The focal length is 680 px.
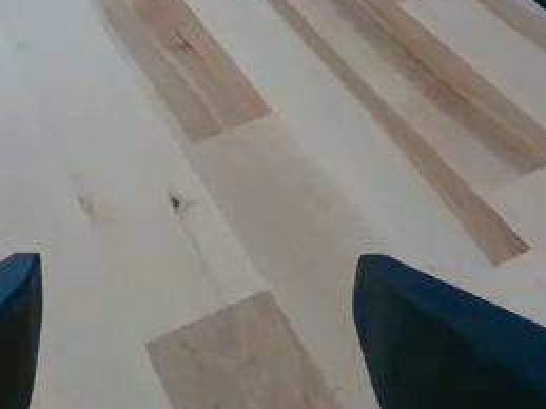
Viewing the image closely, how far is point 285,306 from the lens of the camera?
239mm

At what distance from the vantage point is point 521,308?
0.797ft

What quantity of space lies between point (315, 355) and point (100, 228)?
0.091 m

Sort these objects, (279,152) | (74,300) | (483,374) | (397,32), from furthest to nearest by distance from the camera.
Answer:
(397,32)
(279,152)
(74,300)
(483,374)

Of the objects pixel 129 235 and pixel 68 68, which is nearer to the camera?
pixel 129 235

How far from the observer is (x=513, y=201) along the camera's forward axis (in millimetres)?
270

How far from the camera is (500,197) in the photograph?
271 mm

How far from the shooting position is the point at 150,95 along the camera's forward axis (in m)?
0.301

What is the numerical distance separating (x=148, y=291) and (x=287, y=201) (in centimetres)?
6.4

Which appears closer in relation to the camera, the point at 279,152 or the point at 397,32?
the point at 279,152

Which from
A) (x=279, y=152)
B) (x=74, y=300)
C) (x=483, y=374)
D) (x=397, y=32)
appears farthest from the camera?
(x=397, y=32)

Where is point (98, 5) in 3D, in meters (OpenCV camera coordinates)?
(-0.091, -0.104, 0.342)

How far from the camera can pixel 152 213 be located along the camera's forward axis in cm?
26.0

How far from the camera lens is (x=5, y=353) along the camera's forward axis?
0.268 ft

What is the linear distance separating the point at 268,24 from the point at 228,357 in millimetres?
175

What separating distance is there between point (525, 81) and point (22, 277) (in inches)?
10.52

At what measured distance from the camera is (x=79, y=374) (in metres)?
0.218

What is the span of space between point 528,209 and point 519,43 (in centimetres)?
9.6

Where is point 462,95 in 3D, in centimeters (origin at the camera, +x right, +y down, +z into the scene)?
(7.7, -4.6, 30.4)

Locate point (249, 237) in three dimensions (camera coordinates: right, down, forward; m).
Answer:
(-0.010, 0.012, 0.255)

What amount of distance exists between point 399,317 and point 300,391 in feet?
0.431

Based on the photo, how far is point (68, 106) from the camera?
0.966 ft

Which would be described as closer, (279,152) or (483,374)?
(483,374)
